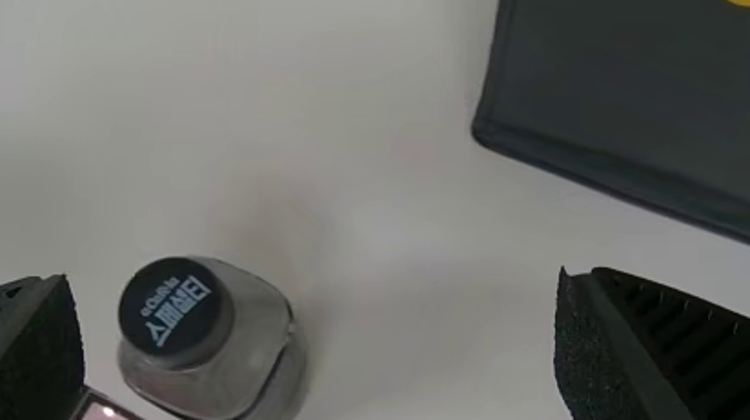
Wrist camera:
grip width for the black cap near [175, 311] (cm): 4.2
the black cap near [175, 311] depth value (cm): 26.1
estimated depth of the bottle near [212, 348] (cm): 26.5
